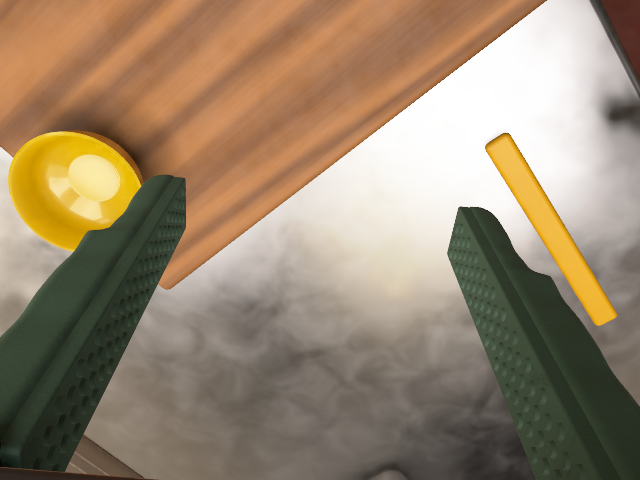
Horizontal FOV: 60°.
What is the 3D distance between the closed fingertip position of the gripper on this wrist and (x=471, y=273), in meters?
0.048

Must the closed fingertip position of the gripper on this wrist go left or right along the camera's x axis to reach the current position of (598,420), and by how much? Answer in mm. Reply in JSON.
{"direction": "right", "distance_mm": 45}

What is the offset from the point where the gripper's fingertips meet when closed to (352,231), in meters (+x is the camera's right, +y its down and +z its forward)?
(0.035, -0.002, 0.441)

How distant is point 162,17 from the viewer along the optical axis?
475 millimetres

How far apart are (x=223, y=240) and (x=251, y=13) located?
225mm

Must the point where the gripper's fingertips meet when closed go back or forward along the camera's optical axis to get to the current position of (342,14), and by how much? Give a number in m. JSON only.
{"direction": "forward", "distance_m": 0.306}

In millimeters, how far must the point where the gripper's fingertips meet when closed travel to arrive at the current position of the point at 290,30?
359

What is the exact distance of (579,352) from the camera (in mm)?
106

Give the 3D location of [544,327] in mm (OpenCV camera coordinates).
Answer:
(45, 18, 112)

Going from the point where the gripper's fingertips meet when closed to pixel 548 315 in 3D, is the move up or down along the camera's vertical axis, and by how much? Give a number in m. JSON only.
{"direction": "down", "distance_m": 0.023}

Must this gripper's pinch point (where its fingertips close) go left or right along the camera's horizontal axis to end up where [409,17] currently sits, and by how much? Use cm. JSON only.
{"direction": "right", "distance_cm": 7.6}

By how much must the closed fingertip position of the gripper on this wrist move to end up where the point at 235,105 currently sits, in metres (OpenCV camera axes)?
(-0.078, -0.117, 0.343)

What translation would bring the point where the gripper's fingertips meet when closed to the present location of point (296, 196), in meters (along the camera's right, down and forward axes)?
(-0.025, -0.039, 0.420)

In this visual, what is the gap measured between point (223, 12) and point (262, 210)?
0.618 ft

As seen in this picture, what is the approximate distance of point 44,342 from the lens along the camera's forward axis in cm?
9.2

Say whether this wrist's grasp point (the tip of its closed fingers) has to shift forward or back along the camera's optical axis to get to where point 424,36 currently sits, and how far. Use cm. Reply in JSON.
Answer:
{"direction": "forward", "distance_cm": 31.5}

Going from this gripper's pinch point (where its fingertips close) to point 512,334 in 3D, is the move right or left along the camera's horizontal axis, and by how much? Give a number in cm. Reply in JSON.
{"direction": "right", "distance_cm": 4.0}

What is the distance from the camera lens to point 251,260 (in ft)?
2.054

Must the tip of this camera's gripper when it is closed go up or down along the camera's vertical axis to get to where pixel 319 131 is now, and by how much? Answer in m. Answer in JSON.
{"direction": "up", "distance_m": 0.095}

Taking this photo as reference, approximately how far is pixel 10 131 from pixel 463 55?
0.424 metres
